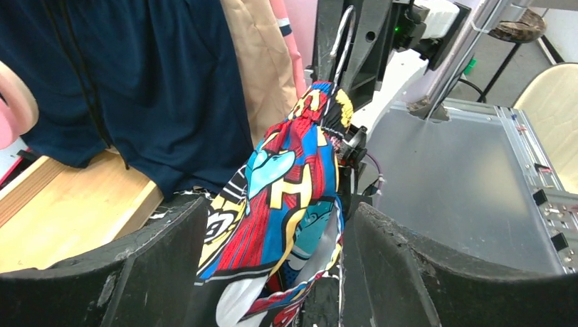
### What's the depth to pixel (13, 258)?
0.502 m.

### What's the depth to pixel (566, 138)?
1.146 m.

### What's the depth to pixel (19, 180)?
0.547 m.

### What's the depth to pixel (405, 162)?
0.731 m.

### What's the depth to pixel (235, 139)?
0.570 m.

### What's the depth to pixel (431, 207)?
0.659 m.

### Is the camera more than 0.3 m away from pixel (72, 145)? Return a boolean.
True

